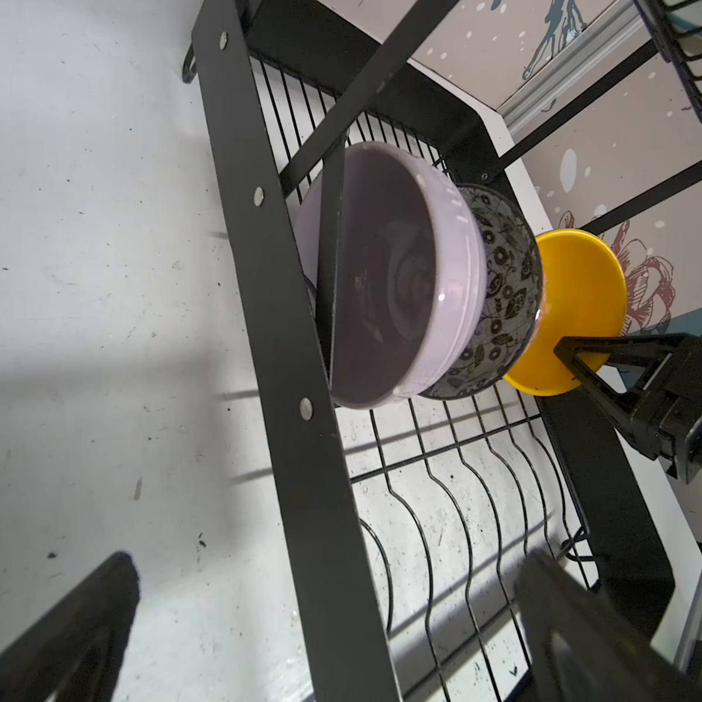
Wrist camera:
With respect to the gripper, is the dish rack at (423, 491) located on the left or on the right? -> right
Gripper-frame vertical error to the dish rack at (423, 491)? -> down: 0.106 meters
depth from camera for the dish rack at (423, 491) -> around 0.254 meters
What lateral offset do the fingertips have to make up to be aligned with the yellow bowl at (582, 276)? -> right: 0.194 meters
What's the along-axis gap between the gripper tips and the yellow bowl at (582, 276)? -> around 0.218 meters
